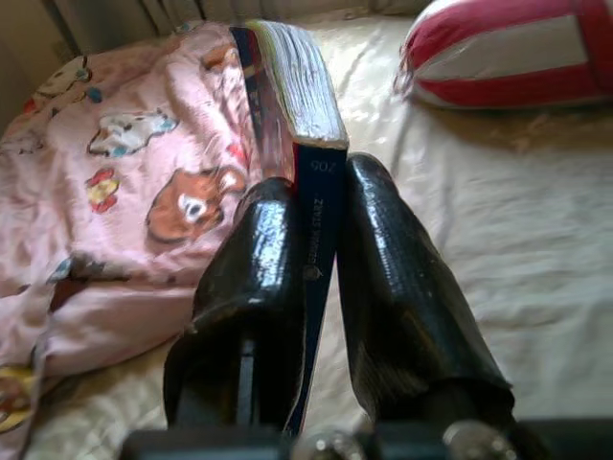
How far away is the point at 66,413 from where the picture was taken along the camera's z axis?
44.0 centimetres

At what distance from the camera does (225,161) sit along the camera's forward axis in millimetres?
695

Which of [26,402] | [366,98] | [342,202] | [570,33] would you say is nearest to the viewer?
[342,202]

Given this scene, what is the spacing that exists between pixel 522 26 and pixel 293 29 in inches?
26.80

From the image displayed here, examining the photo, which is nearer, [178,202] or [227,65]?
[178,202]

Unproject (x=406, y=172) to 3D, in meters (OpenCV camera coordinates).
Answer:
(0.178, -0.095, 0.664)

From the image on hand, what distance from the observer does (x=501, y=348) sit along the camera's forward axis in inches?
16.98

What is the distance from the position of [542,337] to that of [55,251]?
2.318 ft

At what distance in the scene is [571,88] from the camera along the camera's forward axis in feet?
2.15

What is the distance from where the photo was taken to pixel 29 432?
42.8 centimetres

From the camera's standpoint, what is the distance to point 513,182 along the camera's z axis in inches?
24.16

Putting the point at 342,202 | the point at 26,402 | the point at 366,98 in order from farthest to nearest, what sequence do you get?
the point at 366,98 → the point at 26,402 → the point at 342,202

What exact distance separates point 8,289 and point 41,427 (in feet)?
0.79

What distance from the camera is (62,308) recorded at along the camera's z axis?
1.518ft

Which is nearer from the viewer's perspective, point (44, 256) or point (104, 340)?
point (104, 340)

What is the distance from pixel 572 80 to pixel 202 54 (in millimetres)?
841

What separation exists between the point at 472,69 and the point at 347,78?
0.34m

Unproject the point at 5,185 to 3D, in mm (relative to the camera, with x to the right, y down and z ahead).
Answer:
(-596, -83, 758)

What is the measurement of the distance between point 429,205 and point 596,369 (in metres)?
0.29

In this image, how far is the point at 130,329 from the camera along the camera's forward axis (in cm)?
46.9

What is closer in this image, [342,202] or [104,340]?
[342,202]

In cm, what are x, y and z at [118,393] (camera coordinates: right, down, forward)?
(-22.2, 19.9, 45.3)

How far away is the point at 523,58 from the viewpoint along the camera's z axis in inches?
25.14
